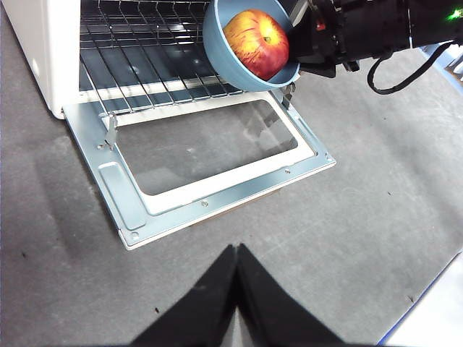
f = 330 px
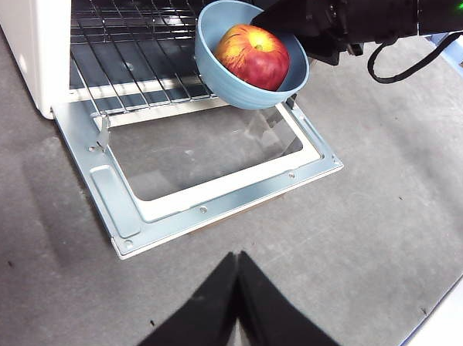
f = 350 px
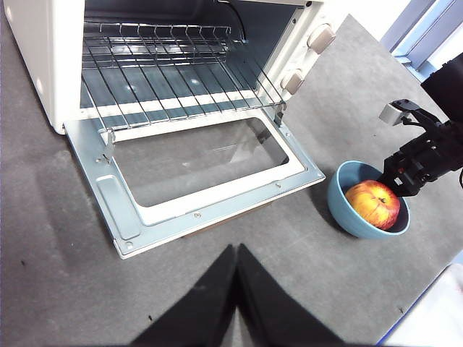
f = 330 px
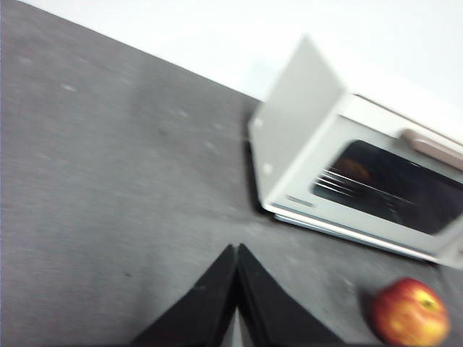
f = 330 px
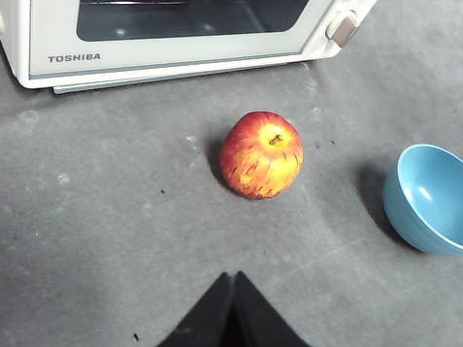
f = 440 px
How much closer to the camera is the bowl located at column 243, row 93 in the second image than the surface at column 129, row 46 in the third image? 14.9 cm.
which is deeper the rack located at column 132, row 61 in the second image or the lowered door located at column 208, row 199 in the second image The rack.
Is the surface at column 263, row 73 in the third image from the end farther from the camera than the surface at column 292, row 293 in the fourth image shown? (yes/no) Yes.
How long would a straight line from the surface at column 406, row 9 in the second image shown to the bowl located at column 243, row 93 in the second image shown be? 15.6 cm.
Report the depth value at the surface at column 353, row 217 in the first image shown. 46.2 cm.
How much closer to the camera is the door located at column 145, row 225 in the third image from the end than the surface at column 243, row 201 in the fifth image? 9.1 cm.
